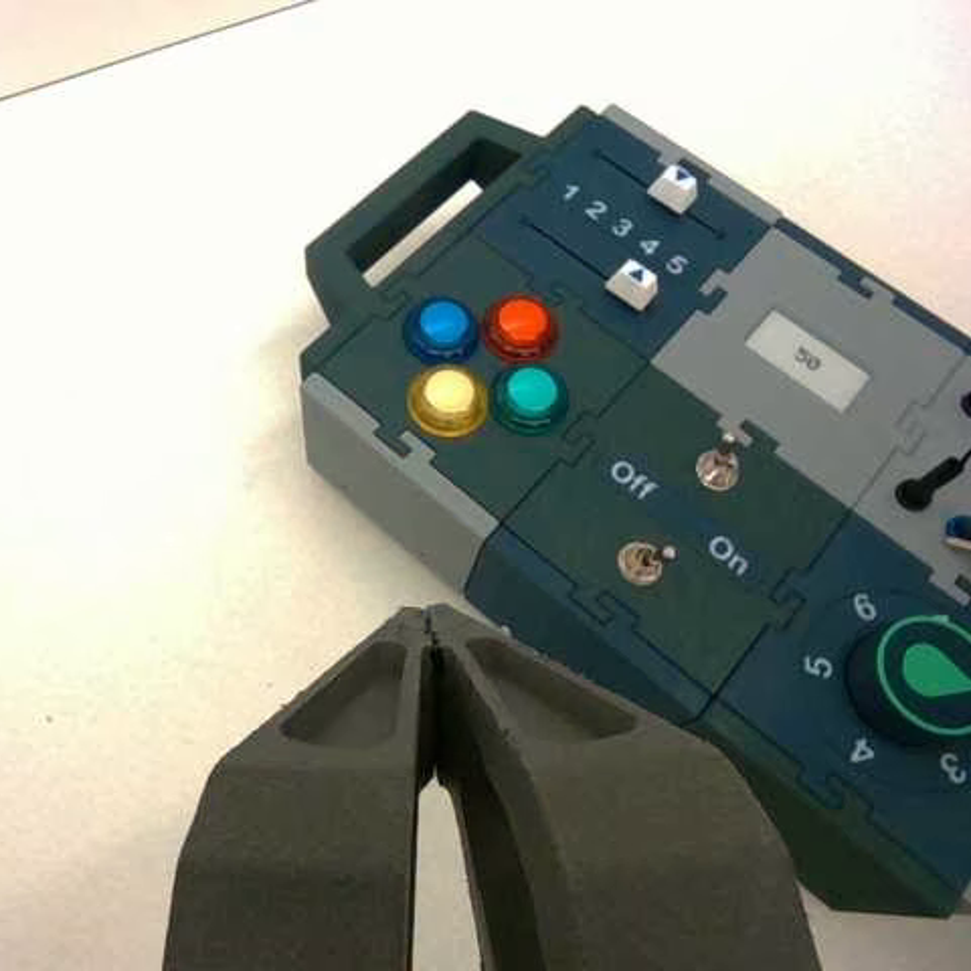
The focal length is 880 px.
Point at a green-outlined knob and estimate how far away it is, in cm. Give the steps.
Position in the image: (929, 682)
Edge pixels: (947, 618), (960, 737)
Apparent size = √((960 - 947)² + (737 - 618)²) = 120 px
Physical size ≈ 4.2 cm
Distance from the camera = focal length × physical size / apparent size = 880 × 4.2 / 120 = 30.8 cm
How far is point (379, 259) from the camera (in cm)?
42.7
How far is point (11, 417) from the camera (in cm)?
45.7
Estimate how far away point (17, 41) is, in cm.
55.7
